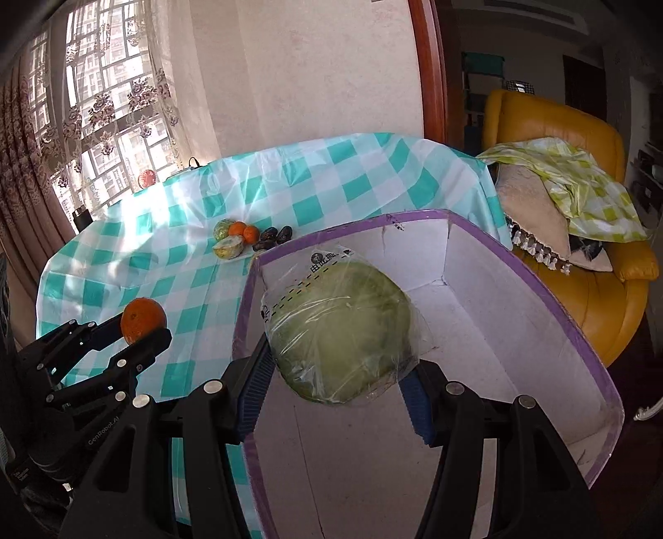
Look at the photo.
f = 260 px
The distance between the lens and point (328, 55) is 24.2 inches.
The camera is separated from point (235, 190) by 21.7 inches.
Point (390, 313) appears at a camera distance of 3.7 inches.
The z-distance from the camera to point (384, 76) is 22.6 inches.
The picture puts point (246, 308) at a depth of 8.3 inches.
Point (475, 169) lies at roughly 11.0 inches from the camera.
The range from the camera to point (526, 336) is 7.7 inches.
